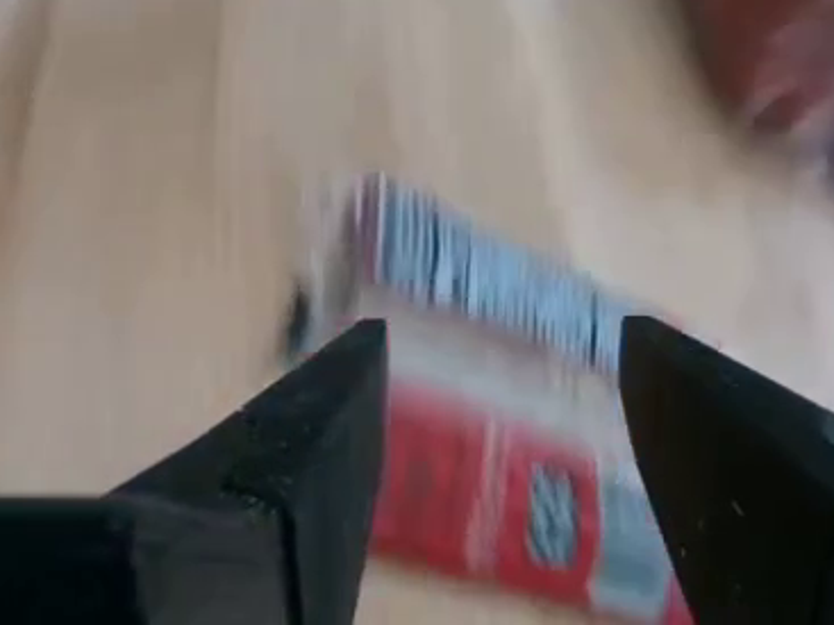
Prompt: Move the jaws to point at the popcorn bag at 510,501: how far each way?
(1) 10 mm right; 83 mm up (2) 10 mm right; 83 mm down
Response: 2

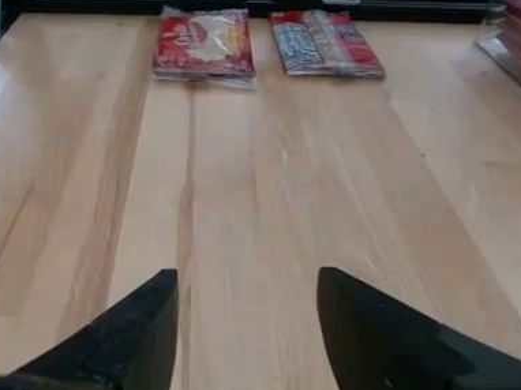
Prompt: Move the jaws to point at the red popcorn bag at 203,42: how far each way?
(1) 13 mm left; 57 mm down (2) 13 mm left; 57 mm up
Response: 2

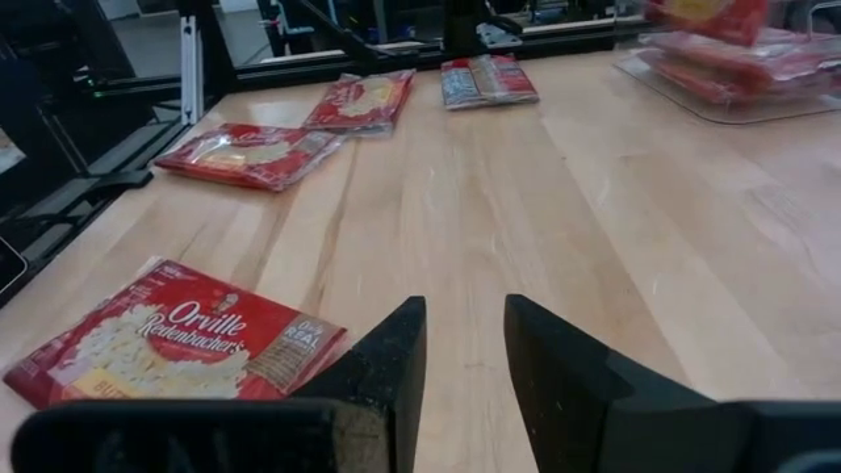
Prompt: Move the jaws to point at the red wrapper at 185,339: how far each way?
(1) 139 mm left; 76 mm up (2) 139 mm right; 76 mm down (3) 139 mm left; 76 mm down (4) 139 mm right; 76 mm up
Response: 3

